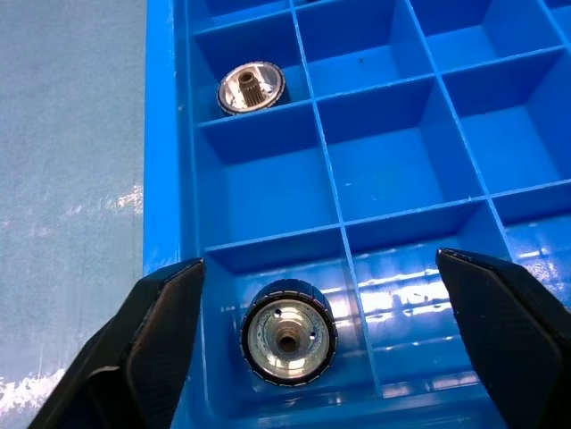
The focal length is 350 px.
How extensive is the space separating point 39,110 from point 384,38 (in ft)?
0.773

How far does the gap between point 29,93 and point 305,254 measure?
244 millimetres

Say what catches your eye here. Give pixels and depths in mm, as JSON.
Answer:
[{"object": "roller", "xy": [289, 332], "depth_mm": 121}]

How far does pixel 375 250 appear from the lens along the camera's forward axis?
0.156 meters

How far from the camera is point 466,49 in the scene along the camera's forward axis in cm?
18.7

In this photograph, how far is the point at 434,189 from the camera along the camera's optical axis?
6.42 inches

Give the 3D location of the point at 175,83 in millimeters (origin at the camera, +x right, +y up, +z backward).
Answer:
(-45, 55, -143)

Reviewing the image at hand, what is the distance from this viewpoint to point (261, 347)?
120mm

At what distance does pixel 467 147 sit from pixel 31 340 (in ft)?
0.749

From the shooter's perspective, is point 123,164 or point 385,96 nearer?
point 385,96

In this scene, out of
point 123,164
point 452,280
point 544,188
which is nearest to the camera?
point 452,280

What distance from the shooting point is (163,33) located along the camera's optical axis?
0.504 feet

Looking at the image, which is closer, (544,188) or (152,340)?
(152,340)

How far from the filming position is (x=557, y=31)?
145mm

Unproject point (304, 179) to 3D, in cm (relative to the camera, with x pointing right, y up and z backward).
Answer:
(1.0, 1.9, -17.5)

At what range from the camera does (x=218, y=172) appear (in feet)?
0.559

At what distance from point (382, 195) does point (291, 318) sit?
0.077m

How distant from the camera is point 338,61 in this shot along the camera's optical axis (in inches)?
7.79
